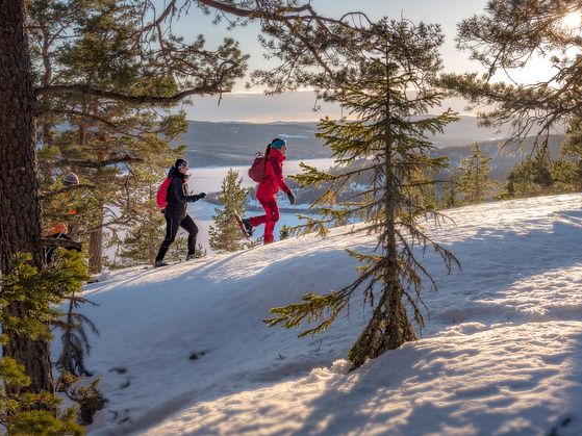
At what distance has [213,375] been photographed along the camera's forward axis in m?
5.47

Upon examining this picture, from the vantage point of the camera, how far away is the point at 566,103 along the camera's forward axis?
7856 mm

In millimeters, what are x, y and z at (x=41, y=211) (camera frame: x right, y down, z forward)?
(-2501, -62, 4500)

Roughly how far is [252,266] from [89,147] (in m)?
8.24

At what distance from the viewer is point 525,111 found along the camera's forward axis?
8.26 meters

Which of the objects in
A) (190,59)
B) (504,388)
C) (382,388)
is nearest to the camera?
(504,388)

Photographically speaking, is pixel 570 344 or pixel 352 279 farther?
pixel 352 279

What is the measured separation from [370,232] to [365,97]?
1188mm

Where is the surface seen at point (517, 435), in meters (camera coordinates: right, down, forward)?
(1.17, 1.13, 2.45)

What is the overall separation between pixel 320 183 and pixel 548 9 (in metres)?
6.43

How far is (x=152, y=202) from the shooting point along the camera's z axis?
14935 mm

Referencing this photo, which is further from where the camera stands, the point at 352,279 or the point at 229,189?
the point at 229,189

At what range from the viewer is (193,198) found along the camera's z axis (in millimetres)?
9090

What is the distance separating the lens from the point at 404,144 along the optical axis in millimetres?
3985

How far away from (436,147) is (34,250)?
3.81 meters

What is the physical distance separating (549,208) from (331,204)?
22.9ft

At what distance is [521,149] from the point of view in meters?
9.33

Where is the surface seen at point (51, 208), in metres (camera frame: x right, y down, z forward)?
(-6.23, -0.24, 11.72)

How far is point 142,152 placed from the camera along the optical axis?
1488 cm

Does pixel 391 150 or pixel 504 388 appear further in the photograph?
pixel 391 150

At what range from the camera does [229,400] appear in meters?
4.29

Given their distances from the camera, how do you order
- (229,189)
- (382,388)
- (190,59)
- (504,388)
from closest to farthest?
(504,388), (382,388), (190,59), (229,189)

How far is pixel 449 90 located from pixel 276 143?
11.2 feet
